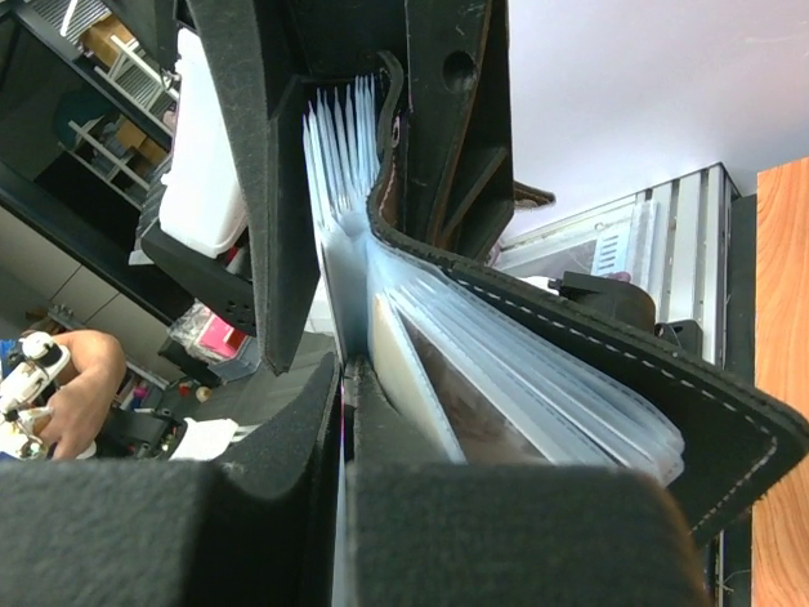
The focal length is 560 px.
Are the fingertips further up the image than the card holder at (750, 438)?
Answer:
Yes.
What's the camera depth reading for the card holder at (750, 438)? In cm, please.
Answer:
The card holder at (750, 438) has a depth from the camera of 8.0 cm.
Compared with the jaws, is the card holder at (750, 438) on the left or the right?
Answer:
In the photo, the card holder at (750, 438) is found to the right of the gripper.
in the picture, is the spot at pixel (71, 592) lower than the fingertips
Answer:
Yes.
